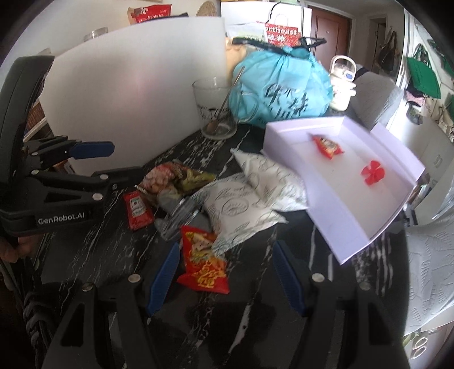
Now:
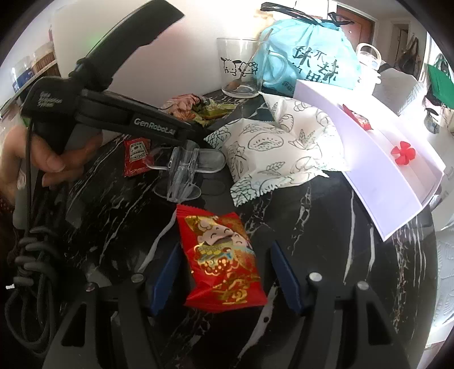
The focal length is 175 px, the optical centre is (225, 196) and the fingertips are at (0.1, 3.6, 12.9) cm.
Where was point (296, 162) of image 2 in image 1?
[259, 218]
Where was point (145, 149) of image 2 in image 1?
[144, 204]
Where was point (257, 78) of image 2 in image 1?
[233, 115]
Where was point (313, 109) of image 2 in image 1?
[275, 168]
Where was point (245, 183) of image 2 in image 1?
[221, 241]
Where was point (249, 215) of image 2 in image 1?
[228, 257]
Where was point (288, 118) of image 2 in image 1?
[255, 176]
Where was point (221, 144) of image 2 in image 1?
[203, 201]
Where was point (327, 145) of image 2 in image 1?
[287, 197]
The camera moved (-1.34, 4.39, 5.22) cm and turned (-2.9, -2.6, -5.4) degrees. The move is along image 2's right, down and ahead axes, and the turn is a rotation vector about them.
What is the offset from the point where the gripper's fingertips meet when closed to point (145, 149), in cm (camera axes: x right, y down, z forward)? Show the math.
Match in image 1: (144, 204)
Lens distortion: too large to triangulate
Depth ≈ 18.3 cm
Right of the camera ≈ -9.2 cm
Down from the camera ≈ -5.5 cm
Offset = (right, down, depth) - fingertips = (-9.2, -5.5, 18.3) - (0.1, 3.6, 12.9) = (-9.3, -9.1, 5.4) cm
Between the fingers? no
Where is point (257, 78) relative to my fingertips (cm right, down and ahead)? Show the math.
Match in image 1: (233, 115)
Lens distortion: too large to triangulate
Depth ≈ 23.5 cm
Right of the camera ≈ 5.4 cm
Down from the camera ≈ -19.4 cm
Offset = (right, down, depth) - fingertips = (5.4, -19.4, 23.5) - (0.1, 3.6, 12.9) = (5.3, -23.0, 10.6) cm
Between the fingers? no
